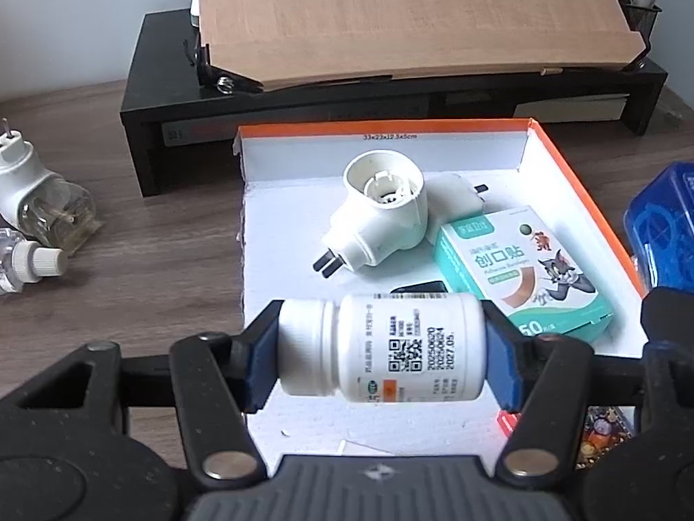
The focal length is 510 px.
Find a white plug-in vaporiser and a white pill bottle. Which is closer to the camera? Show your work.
White plug-in vaporiser: pixel (382, 215), depth ~ 29.7 cm
White pill bottle: pixel (375, 348), depth ~ 12.3 cm
Compare the depths: 12.3 < 29.7
Answer: white pill bottle
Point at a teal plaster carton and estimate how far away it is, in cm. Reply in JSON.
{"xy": [508, 259], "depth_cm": 30.0}
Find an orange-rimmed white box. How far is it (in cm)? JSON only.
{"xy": [291, 166], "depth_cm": 37.9}
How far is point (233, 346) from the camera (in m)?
0.107
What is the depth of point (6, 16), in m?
0.415
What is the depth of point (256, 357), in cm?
10.8
